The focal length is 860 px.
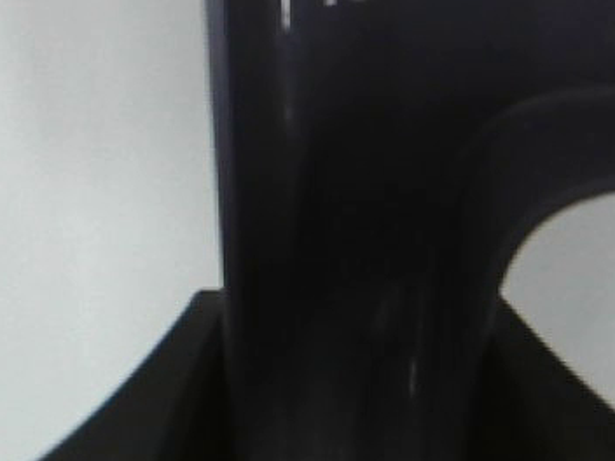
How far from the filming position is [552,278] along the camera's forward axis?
0.184 metres

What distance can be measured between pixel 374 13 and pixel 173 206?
0.220ft

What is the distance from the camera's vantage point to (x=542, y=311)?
18.8 centimetres

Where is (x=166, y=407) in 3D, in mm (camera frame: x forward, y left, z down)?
(89, 14, 17)

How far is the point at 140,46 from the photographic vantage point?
0.167 metres

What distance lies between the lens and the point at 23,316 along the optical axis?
7.94 inches

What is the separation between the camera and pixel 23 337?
0.671 ft

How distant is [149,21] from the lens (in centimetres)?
16.5

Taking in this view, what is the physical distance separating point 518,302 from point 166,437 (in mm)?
119

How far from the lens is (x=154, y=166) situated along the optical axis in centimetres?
18.0

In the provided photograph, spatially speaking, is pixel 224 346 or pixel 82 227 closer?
pixel 224 346

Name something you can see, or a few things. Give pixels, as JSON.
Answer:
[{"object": "handle", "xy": [343, 268]}]

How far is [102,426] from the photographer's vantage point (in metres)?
0.086

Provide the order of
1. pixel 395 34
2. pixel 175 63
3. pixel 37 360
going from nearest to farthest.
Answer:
pixel 395 34 → pixel 175 63 → pixel 37 360

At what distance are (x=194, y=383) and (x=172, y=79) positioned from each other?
90mm

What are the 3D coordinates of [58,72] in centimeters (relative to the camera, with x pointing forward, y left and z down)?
(17.2, 5.0, -3.2)

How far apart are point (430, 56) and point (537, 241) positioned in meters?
0.055

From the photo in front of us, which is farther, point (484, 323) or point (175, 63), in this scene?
point (175, 63)
